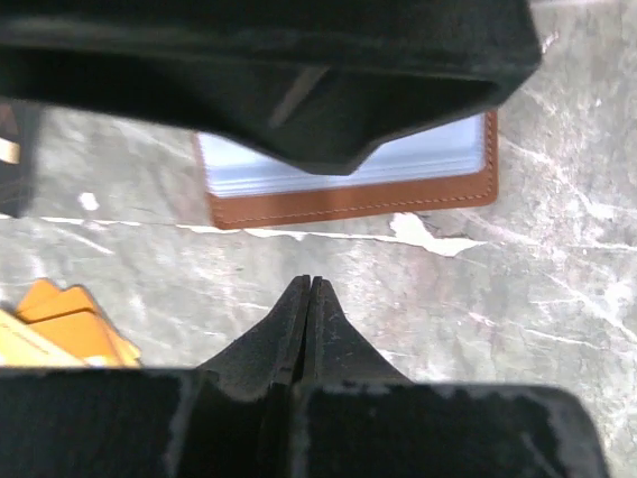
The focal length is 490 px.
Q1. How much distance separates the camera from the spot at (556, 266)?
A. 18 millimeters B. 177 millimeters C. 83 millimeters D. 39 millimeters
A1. B

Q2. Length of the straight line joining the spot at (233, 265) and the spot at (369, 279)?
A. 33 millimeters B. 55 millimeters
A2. B

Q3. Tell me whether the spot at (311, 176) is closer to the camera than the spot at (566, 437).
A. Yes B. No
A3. B

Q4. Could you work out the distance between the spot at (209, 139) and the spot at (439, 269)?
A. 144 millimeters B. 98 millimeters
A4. B

